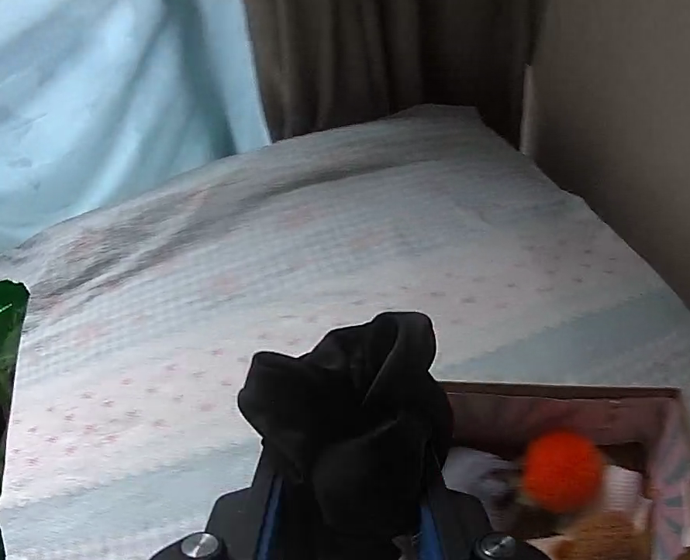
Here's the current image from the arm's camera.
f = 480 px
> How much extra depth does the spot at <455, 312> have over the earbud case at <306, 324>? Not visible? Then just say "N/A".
N/A
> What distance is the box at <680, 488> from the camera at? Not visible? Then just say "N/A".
11.0 inches
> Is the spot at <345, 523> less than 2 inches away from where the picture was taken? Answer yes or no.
No
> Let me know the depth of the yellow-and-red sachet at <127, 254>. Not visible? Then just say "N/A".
N/A
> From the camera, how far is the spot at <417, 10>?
31.6 inches
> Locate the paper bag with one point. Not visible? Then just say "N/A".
N/A
